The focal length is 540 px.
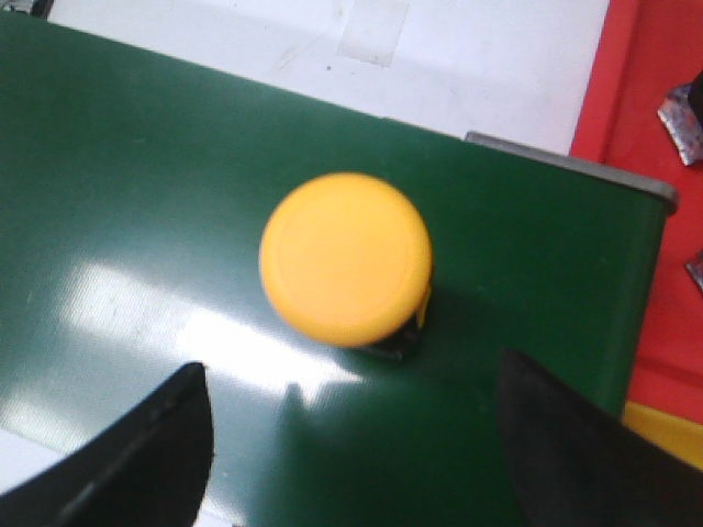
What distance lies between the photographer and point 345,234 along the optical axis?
0.377 ft

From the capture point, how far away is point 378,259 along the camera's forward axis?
0.371 ft

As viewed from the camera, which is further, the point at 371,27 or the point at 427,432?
the point at 371,27

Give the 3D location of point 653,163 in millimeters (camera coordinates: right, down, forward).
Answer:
(151, -43, 269)

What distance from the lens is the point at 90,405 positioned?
0.608ft

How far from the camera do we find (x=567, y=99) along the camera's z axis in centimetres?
28.5

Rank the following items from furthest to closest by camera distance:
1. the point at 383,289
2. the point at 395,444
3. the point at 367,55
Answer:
the point at 367,55 → the point at 395,444 → the point at 383,289

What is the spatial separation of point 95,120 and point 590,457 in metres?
0.21

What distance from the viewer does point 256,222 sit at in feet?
0.65

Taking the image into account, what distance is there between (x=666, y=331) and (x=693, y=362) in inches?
0.67

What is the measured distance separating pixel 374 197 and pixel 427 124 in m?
0.18

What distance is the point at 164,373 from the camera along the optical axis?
0.19 metres

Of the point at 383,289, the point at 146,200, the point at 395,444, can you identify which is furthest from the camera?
the point at 146,200

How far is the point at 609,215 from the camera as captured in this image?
193mm

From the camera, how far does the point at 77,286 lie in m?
0.20

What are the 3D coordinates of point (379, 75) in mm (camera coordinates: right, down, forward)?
(17, -95, 292)

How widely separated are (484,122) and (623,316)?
13.4cm

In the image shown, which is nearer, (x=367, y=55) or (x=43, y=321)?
(x=43, y=321)

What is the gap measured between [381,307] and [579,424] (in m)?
0.04

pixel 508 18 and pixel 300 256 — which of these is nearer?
pixel 300 256

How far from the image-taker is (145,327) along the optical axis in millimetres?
191

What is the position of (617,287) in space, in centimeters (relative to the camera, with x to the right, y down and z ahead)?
(9.3, 1.2, 18.7)

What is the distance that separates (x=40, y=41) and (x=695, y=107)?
0.932ft
